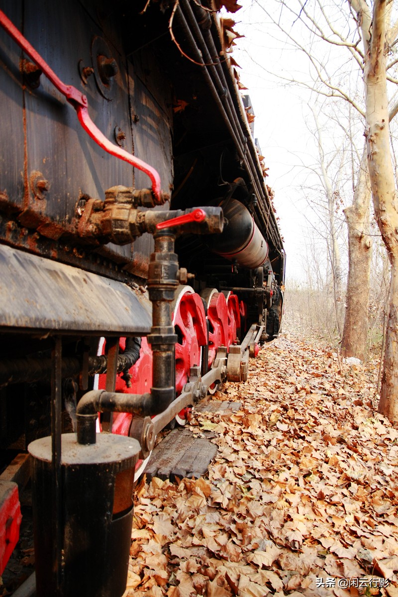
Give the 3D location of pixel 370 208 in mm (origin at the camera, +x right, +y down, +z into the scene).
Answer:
(5697, -2985, 13195)

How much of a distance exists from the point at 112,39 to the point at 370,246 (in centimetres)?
1026

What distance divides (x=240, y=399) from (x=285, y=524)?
2.85m

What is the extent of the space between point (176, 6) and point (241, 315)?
315 inches

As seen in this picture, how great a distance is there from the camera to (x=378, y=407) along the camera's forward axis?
555 centimetres

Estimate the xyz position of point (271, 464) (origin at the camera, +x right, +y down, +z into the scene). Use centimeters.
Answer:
(62, 142, 341)

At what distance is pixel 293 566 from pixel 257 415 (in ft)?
7.65

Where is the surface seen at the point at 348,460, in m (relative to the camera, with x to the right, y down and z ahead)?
(1.36, 1.48, 3.61)

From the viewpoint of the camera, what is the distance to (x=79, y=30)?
1644 mm

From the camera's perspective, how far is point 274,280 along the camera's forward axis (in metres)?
11.8

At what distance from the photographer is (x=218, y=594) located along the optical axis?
196 cm

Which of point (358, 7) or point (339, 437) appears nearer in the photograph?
point (339, 437)

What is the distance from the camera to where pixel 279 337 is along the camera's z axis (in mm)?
16562

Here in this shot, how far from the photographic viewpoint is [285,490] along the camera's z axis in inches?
118

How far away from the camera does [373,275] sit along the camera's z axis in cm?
1731

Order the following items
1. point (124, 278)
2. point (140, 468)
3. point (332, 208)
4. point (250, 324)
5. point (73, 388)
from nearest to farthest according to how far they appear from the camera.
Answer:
point (73, 388)
point (124, 278)
point (140, 468)
point (250, 324)
point (332, 208)

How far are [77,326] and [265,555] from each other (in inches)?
72.2

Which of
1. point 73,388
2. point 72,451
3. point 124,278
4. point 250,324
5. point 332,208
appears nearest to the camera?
point 72,451

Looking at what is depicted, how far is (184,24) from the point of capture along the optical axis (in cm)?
203

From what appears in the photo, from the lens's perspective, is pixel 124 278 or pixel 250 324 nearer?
pixel 124 278

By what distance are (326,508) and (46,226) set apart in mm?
2669

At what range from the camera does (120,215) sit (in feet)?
5.16

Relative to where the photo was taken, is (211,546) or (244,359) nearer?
(211,546)
